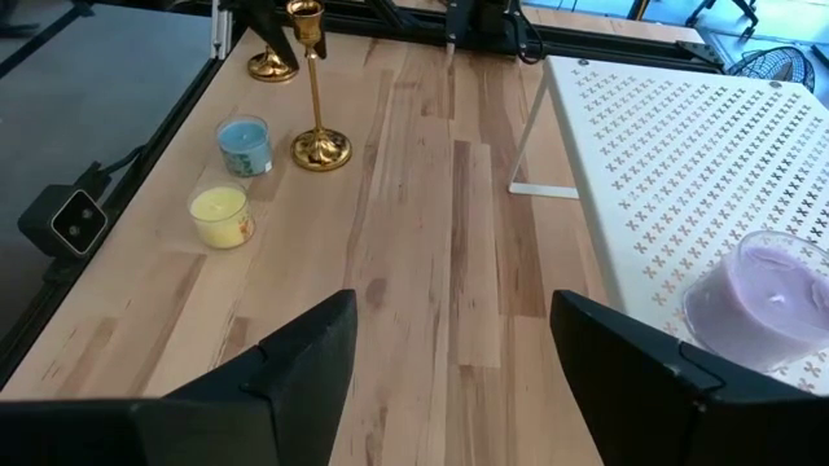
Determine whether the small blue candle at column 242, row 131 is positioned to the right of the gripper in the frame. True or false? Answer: False.
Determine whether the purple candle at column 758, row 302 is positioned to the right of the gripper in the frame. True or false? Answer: True.
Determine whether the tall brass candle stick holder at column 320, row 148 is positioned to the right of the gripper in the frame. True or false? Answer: False.
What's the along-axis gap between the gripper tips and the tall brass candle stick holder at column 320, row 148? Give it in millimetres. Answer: 369 millimetres.
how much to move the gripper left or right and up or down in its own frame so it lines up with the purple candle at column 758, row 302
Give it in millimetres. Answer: Right 129 millimetres and down 32 millimetres.
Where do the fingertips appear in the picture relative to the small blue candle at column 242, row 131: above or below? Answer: Below.
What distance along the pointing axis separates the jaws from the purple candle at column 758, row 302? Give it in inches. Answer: 2 inches.
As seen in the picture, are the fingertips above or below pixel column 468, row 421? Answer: Above.
